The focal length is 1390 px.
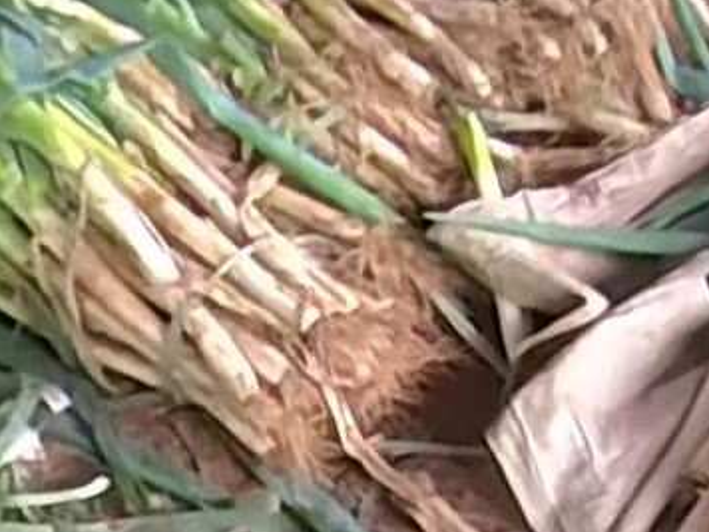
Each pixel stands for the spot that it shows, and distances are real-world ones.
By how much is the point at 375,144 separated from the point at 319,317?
10.35 inches

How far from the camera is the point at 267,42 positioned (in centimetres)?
141.3

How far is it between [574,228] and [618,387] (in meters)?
0.187

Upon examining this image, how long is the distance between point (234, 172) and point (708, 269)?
1.442 ft

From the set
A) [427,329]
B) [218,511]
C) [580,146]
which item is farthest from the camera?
[580,146]

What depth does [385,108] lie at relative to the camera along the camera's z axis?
1364 millimetres

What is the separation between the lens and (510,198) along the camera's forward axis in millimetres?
1289

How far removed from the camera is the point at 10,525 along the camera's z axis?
109.7cm

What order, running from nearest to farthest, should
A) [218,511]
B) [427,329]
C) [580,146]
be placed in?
[218,511] → [427,329] → [580,146]

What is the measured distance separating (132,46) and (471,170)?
0.349 meters

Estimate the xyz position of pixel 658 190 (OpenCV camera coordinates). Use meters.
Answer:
(0.289, -0.072, 1.349)

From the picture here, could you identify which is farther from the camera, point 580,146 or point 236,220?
point 580,146

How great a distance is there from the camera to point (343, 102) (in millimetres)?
1369

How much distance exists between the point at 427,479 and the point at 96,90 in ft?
1.596

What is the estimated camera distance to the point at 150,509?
1124 millimetres

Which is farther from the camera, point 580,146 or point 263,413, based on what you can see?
point 580,146

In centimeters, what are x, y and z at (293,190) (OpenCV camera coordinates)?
(-5.7, -7.1, 130.3)

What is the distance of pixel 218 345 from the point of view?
113.5cm

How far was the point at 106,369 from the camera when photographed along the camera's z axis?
1251 mm

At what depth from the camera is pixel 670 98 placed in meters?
1.434

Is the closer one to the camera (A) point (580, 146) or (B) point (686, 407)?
(B) point (686, 407)

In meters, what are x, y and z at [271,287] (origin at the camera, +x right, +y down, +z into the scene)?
(-0.069, 0.018, 1.151)

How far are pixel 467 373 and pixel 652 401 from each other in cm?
16.0
